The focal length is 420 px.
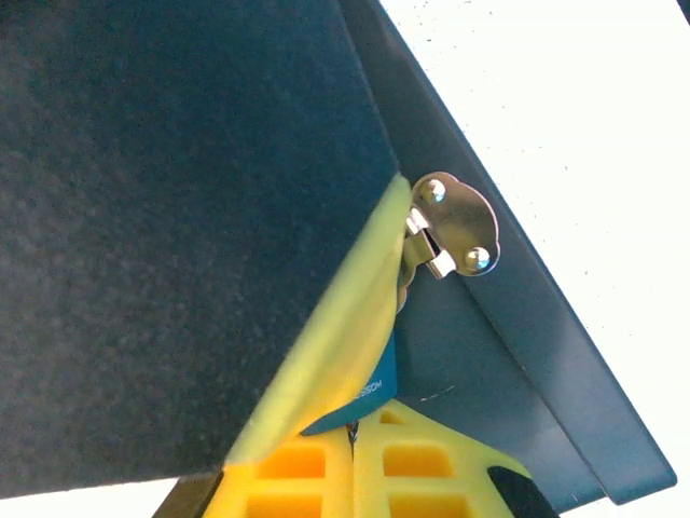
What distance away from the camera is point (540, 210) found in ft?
0.896

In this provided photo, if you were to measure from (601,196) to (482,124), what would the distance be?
0.108 m

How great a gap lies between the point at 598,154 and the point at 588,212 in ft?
0.140

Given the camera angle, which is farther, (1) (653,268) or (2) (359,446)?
(1) (653,268)

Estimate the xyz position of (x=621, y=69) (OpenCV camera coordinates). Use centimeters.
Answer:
(20.1, -14.2, 30.5)

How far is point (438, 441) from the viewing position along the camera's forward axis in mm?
71

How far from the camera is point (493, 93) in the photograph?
26.4cm

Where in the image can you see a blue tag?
(372, 396)

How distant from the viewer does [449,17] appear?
0.833 feet

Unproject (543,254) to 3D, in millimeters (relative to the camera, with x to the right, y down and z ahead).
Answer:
(128, -6, 273)

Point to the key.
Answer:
(352, 432)

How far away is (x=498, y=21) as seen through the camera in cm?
26.7

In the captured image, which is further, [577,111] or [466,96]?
[577,111]

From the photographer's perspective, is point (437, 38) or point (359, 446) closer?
point (359, 446)

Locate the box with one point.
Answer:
(163, 194)

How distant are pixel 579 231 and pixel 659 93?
0.456 ft

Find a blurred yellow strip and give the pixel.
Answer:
(323,335)

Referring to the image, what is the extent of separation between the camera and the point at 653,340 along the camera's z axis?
30.7cm

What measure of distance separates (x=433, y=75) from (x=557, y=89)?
97mm

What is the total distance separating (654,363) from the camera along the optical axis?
1.005 feet

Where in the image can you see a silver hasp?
(455,223)

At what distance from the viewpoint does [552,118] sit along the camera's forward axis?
0.920 feet
